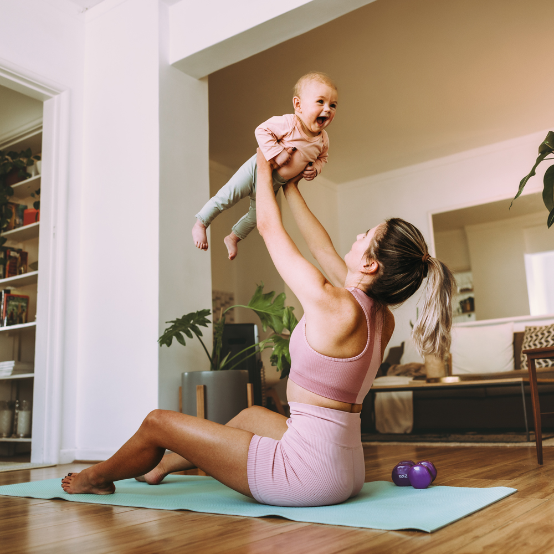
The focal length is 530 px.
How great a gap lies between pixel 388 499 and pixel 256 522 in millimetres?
477

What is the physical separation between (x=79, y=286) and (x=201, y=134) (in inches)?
49.7

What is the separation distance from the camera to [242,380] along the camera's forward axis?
2771 millimetres

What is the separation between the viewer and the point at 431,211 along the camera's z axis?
612 cm

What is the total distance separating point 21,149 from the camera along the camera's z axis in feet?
15.2

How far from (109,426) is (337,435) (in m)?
1.99

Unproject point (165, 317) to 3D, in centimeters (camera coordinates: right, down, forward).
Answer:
(-62, 23, 297)

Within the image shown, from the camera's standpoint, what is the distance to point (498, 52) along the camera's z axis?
4230 mm

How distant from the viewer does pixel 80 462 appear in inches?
124

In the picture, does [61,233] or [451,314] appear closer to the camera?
[451,314]

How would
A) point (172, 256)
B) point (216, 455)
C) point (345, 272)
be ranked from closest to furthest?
point (216, 455) < point (345, 272) < point (172, 256)

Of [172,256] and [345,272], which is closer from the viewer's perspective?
[345,272]

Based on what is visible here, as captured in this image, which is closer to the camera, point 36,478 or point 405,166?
point 36,478

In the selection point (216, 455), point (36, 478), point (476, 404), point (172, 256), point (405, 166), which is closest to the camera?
point (216, 455)

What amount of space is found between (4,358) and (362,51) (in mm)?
3754

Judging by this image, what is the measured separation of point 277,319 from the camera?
288cm

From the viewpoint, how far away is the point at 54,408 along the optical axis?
3160mm

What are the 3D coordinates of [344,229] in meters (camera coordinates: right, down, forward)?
(0.88, -0.62, 6.84)

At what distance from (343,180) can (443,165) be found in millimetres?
1260

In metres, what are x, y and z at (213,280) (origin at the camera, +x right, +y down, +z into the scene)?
(-0.73, 0.03, 6.03)

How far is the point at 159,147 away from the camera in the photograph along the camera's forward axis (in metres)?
3.12

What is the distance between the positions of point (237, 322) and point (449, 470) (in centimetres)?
415

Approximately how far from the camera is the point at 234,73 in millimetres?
4348
